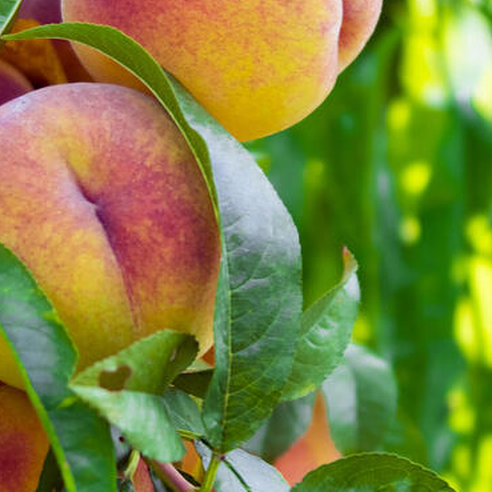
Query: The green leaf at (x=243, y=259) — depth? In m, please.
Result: 0.387
